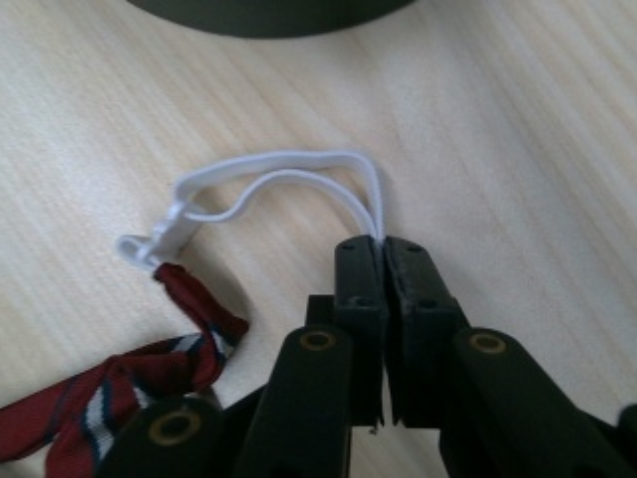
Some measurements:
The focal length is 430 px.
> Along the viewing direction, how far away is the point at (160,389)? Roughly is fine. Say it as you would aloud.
nine centimetres
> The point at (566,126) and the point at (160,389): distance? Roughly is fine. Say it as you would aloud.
twelve centimetres
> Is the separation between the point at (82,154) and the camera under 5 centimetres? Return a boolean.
false
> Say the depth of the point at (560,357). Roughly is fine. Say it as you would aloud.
twelve centimetres
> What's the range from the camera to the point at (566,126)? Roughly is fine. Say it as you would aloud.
twelve centimetres
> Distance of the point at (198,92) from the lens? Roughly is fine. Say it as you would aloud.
twelve centimetres
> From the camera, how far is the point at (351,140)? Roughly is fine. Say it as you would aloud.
twelve centimetres
